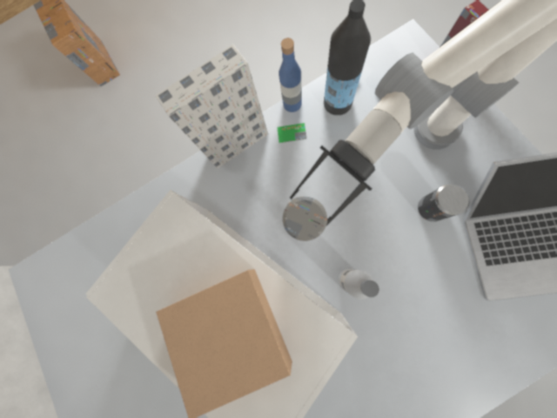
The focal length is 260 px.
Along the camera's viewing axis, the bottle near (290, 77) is sixty-seven centimetres out.
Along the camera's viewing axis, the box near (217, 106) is fifty-seven centimetres out.
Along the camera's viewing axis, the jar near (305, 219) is forty-five centimetres out.
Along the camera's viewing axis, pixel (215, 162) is seventy-six centimetres out.
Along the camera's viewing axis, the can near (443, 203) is sixty-one centimetres out.
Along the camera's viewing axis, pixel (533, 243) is sixty-six centimetres out.
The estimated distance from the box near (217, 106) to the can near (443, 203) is fifty-six centimetres.
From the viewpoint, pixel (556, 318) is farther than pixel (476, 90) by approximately ten centimetres.
